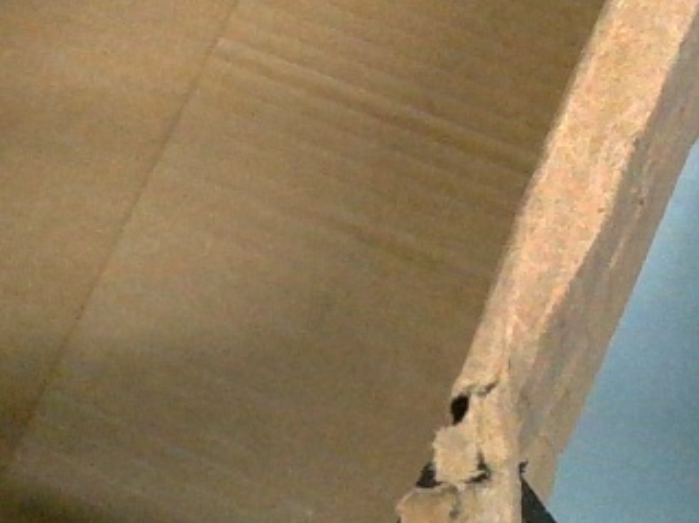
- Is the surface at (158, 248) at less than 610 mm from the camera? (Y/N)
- Y
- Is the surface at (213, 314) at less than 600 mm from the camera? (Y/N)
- Y
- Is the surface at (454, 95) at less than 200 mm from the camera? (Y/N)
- N
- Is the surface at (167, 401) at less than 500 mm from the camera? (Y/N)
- Y
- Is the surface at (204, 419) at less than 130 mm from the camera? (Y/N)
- N
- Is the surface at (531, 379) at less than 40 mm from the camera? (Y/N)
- N
